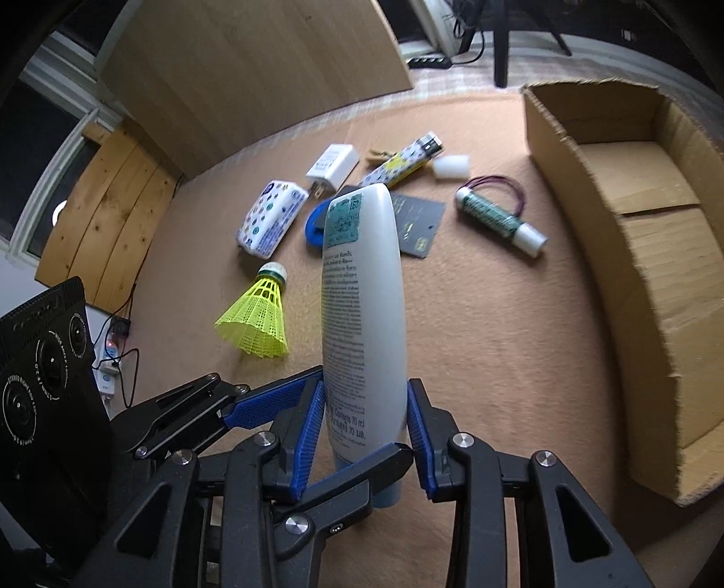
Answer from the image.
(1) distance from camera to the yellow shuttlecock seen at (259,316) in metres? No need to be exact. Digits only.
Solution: 0.20
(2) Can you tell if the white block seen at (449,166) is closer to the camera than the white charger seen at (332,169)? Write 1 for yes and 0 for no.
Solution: 1
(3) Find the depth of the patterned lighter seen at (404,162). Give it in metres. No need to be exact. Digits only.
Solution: 0.21
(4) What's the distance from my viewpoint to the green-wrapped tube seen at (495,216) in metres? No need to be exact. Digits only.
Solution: 0.16
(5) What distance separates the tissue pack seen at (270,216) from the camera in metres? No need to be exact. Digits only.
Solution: 0.24
